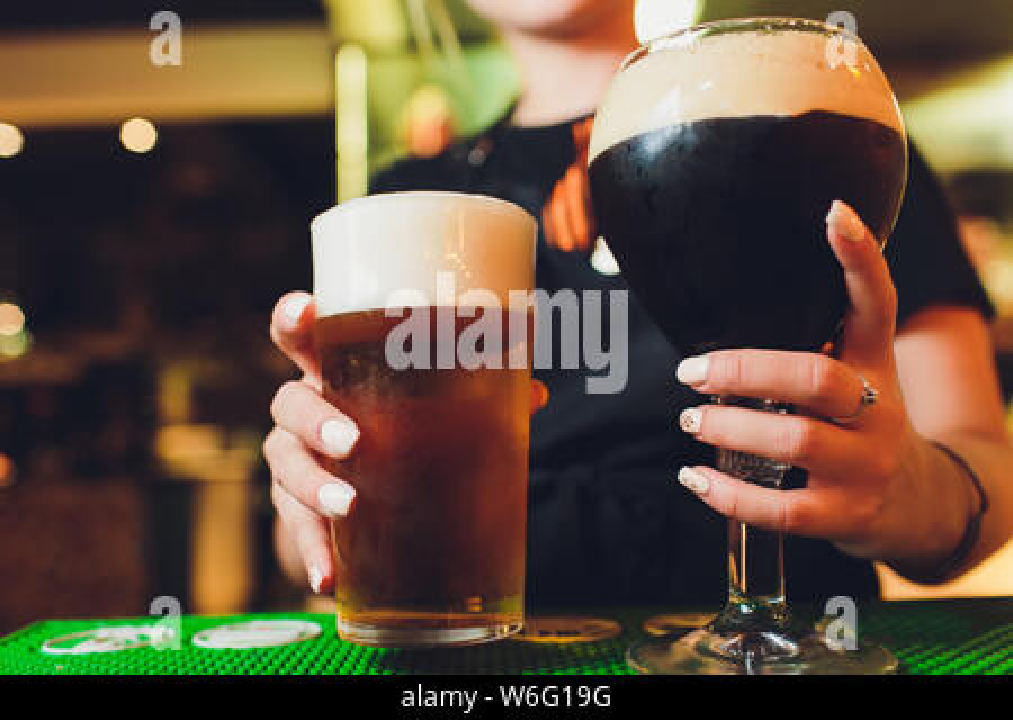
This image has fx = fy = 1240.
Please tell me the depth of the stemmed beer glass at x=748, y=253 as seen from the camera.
roughly 37.1 centimeters

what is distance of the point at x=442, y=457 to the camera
roughly 39.2 centimeters

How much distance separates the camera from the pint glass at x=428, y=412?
roughly 39.1 centimeters

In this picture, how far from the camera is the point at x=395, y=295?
roughly 39.6 centimeters

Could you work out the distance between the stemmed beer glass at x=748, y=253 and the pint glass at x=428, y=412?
roughly 11.0 centimeters

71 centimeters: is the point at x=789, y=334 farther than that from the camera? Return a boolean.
false

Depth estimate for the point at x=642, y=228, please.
roughly 38.6 centimeters

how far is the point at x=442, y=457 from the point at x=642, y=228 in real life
roughly 9.5 centimeters

